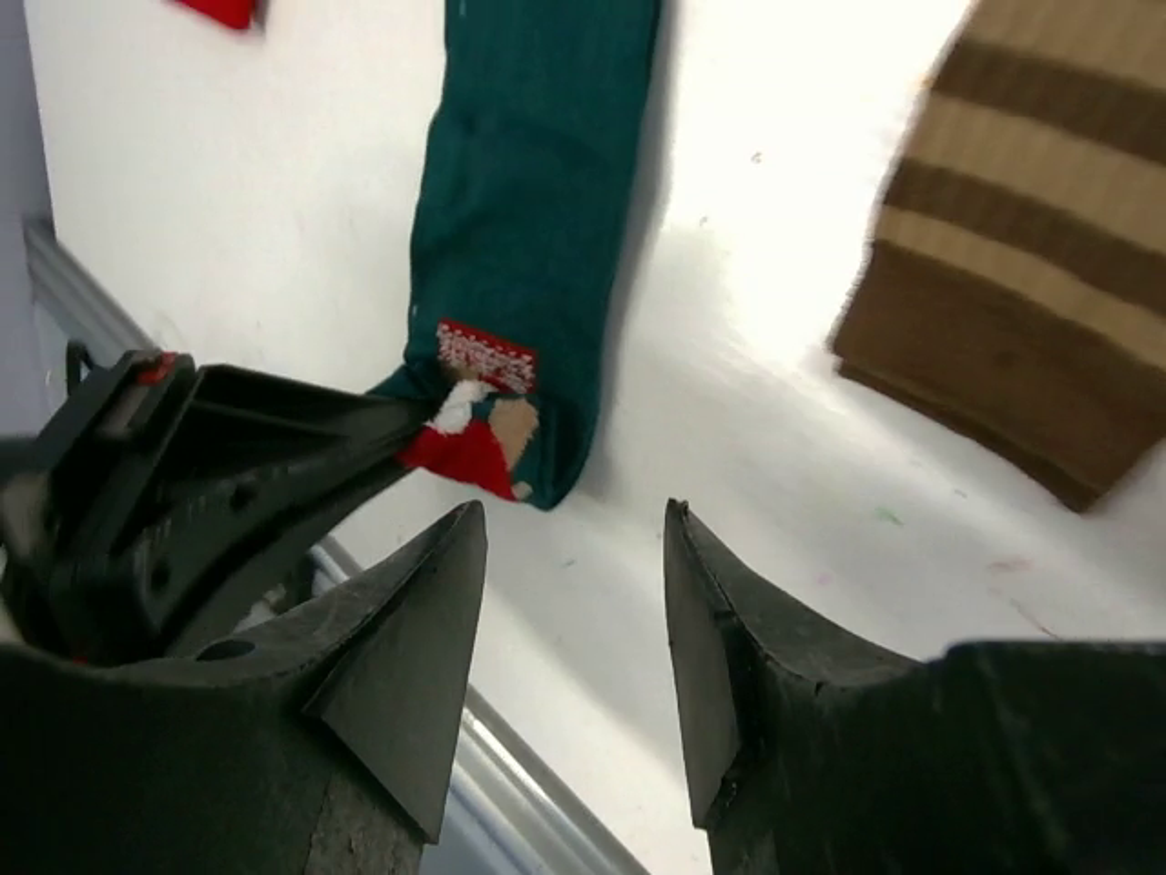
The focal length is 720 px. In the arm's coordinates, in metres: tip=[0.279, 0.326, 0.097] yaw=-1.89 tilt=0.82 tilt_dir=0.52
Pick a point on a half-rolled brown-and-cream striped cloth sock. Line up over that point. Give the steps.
Half-rolled brown-and-cream striped cloth sock: at (1006, 310)
Going straight down, the gripper lands at: (762, 416)
Offset right in the picture ~ 0.060 m
Offset up in the picture ~ 0.040 m
Picture right, in the arm's axes = (cos(yaw), sin(yaw)) = (cos(-1.89), sin(-1.89)) = (-0.314, -0.949)
Picture up, in the arm's axes = (-sin(yaw), cos(yaw)) = (0.949, -0.314)
Move = offset right * picture right + offset up * picture up = 0.060 * (-0.314, -0.949) + 0.040 * (0.949, -0.314) = (0.019, -0.069) m
Target = tip + move = (0.279, 0.326) + (0.019, -0.069) = (0.298, 0.257) m
Distance to move = sqrt(0.019**2 + (-0.069)**2) = 0.072 m
Lined up to begin with (within 0.02 m)? 0.072 >= 0.02, so no
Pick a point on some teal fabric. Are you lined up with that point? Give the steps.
Teal fabric: at (536, 123)
Going straight down, the gripper lands at: (762, 416)
Offset right in the picture ~ -0.071 m
Offset up in the picture ~ 0.082 m
Picture right, in the arm's axes = (cos(yaw), sin(yaw)) = (cos(-1.89), sin(-1.89)) = (-0.314, -0.949)
Picture up, in the arm's axes = (-sin(yaw), cos(yaw)) = (0.949, -0.314)
Move = offset right * picture right + offset up * picture up = -0.071 * (-0.314, -0.949) + 0.082 * (0.949, -0.314) = (0.100, 0.042) m
Target = tip + move = (0.279, 0.326) + (0.100, 0.042) = (0.379, 0.368) m
Distance to move = sqrt(0.100**2 + 0.042**2) = 0.108 m
Lined up (within 0.02 m)? 0.108 >= 0.02, so no
